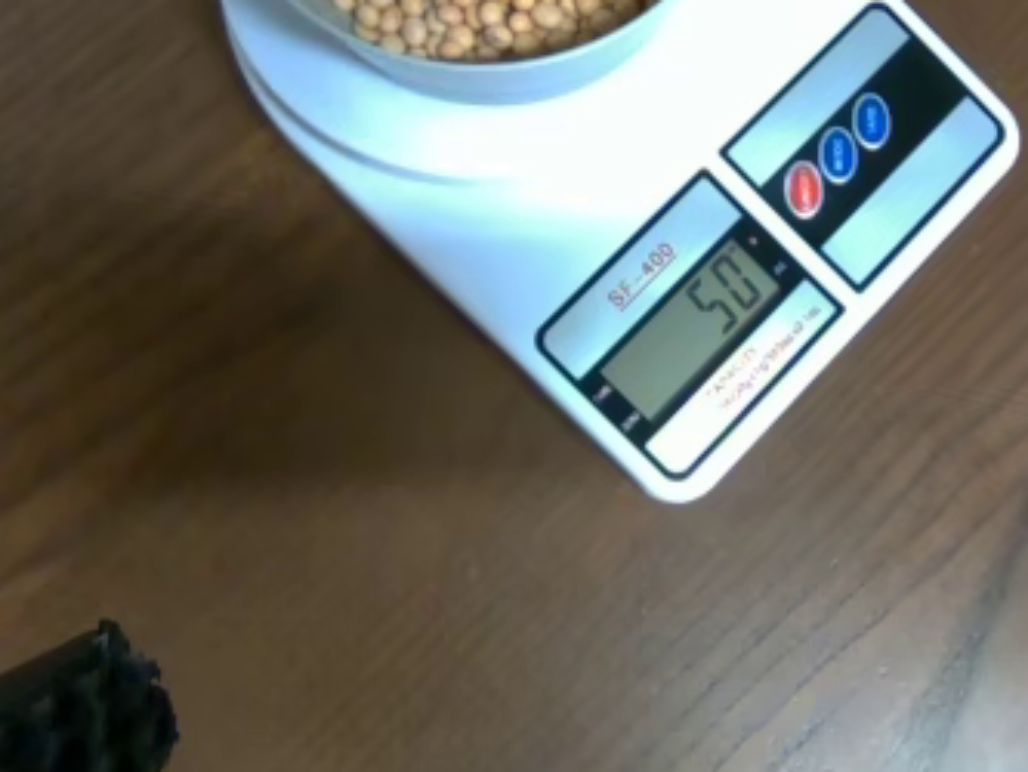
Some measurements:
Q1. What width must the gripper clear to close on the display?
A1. 0.020 meters wide.

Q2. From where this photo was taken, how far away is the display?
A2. Roughly 0.271 meters from the viewpoint.

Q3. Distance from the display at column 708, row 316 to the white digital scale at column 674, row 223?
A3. That's roughly 0.027 meters.

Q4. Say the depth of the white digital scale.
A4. Roughly 0.272 meters.

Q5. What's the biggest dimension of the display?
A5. Best guess, 0.051 meters.

